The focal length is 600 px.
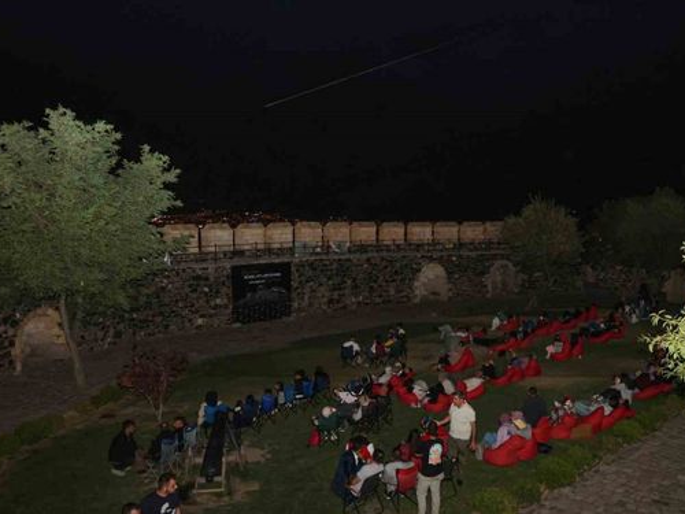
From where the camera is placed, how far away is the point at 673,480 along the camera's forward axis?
12.0m

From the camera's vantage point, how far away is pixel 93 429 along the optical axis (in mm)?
16815

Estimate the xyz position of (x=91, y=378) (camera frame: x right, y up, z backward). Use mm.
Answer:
(-9100, -4425, -22346)

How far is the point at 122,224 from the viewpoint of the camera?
20.4 metres

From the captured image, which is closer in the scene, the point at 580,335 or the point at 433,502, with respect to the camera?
the point at 433,502

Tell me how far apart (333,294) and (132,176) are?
55.3 feet

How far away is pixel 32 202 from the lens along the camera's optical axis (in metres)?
18.8

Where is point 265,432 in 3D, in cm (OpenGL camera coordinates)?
(-201, -457, -1582)

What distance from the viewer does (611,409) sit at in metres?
15.1

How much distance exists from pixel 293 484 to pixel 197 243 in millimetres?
20401

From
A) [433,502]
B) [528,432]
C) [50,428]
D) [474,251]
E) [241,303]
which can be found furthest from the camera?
[474,251]

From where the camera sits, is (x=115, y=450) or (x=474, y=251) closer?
(x=115, y=450)

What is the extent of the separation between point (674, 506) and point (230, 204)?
7037cm

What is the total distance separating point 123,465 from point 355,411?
5378 mm

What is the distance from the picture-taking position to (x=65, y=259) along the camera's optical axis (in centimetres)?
1922

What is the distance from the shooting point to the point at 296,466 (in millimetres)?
13568

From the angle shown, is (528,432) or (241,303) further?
(241,303)

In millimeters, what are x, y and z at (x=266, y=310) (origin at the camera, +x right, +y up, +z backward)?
(-4075, -2878, -32684)

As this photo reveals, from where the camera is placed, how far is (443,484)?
1226 cm

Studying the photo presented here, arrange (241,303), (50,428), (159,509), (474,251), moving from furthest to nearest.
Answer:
1. (474,251)
2. (241,303)
3. (50,428)
4. (159,509)

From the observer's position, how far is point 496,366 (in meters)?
22.2

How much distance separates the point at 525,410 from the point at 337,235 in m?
23.7

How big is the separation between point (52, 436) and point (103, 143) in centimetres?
916
